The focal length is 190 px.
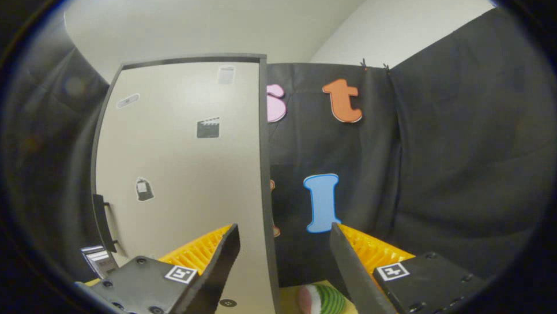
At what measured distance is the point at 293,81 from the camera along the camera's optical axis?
0.889 meters

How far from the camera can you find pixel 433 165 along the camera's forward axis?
631mm

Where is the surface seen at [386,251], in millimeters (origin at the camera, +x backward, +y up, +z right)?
(-89, -68, 66)

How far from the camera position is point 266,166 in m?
0.357

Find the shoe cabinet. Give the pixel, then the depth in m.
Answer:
(186, 190), 0.302 m

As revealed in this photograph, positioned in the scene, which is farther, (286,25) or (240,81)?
(286,25)

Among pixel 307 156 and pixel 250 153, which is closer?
pixel 250 153

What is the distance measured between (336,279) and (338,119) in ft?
3.118

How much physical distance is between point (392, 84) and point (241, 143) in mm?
996

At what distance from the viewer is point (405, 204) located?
75.5cm

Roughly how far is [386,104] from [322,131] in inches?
16.29

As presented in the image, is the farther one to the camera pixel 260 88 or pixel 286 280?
pixel 286 280

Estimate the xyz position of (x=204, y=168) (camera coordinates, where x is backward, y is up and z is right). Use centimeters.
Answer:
(-31.9, -2.5, -13.1)

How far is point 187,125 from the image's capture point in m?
0.318

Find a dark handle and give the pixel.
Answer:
[101,221]

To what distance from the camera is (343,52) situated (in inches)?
55.08

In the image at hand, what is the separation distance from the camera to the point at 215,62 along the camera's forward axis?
1.165 feet

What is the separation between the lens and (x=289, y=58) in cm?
203.9

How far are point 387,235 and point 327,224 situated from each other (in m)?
0.368
